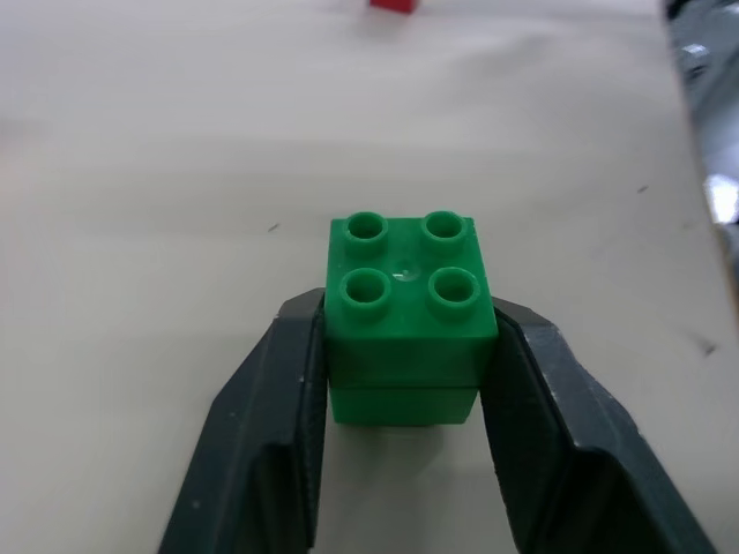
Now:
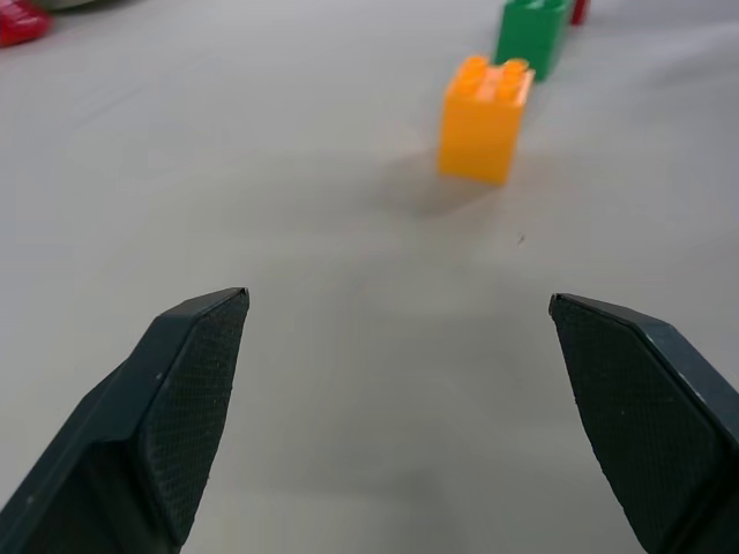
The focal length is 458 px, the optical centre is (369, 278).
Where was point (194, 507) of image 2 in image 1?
on the gripper
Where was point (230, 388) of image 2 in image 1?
on the gripper
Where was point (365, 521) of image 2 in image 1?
out of view
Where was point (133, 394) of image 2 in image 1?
on the gripper
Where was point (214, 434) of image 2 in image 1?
on the gripper
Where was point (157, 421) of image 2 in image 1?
on the gripper
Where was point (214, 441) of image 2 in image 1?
on the gripper
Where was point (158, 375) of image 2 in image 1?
on the gripper
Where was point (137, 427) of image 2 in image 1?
on the gripper
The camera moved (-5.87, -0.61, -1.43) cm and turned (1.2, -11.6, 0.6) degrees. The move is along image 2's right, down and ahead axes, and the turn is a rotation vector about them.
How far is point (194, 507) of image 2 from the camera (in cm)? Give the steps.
Same point in image 1: it moves with the camera, so can't triangulate
Estimated depth ≈ 7.1 cm
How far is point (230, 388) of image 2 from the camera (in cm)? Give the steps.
Same point in image 1: it moves with the camera, so can't triangulate
Estimated depth ≈ 8.8 cm
